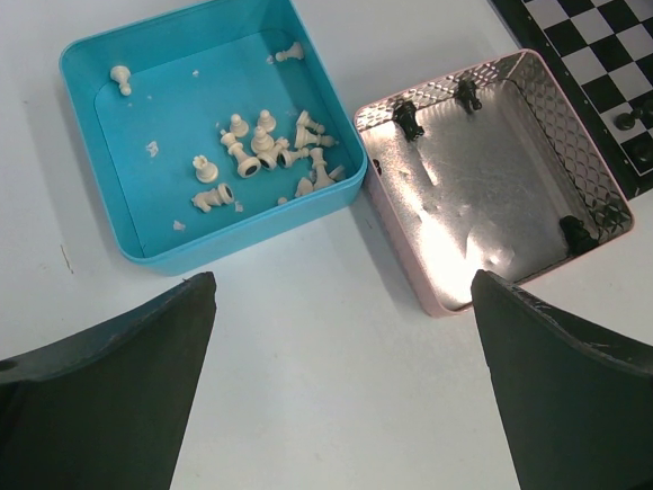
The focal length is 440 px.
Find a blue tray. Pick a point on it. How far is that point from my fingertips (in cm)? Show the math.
Where the fingertips would meet: pixel (344, 275), depth ≈ 14.9 cm
Blue tray: pixel (196, 59), depth ≈ 38.9 cm
Forward = object depth − fingertip depth = 38.9 − 14.9 = 24.0 cm
Right of the fingertips ≈ -13.4 cm
Down from the fingertips ≈ -16.3 cm
Straight-line distance = √(forward² + right² + down²) = √(24.0² + (-13.4)² + (-16.3)²) = 32.0 cm
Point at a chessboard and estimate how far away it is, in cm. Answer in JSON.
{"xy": [614, 17], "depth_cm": 41.6}
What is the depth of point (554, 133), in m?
0.376
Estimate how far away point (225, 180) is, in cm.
36.1
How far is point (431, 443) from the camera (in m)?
0.322
